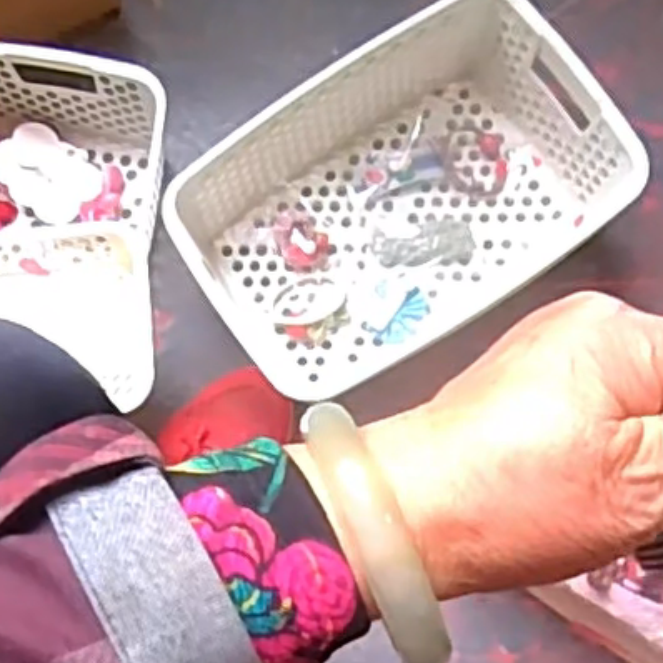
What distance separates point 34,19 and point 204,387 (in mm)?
317

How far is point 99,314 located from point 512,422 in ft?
1.459

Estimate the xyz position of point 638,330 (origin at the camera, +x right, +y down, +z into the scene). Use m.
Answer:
(0.073, 0.001, 0.244)

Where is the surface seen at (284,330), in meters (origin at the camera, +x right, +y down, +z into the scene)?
(-0.039, 0.001, 0.759)

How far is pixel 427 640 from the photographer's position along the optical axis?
9.19 inches

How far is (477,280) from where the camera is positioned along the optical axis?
2.525 feet

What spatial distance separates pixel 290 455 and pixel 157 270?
556mm

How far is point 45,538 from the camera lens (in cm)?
22.8

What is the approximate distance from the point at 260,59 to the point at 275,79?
0.84 inches

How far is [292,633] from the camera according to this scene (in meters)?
0.226

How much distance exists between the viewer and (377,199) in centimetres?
78.2

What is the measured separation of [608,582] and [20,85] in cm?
56.1

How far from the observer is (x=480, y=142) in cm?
79.5

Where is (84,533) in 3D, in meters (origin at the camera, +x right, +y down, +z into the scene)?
(-0.060, 0.049, 0.226)

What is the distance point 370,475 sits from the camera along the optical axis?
235 mm

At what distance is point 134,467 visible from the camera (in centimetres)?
24.1

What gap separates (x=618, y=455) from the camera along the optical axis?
0.750 feet
